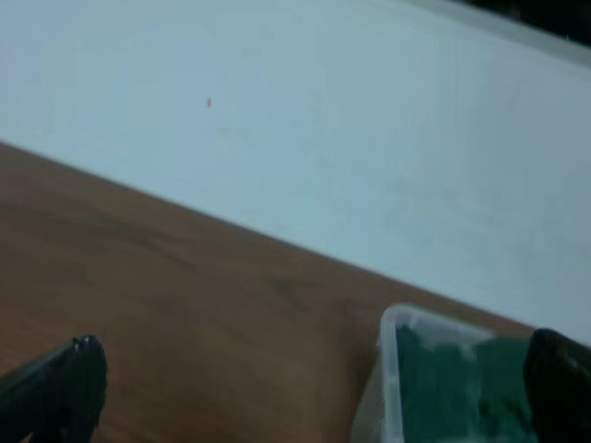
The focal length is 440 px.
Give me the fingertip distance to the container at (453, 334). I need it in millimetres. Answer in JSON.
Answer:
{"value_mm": 315}
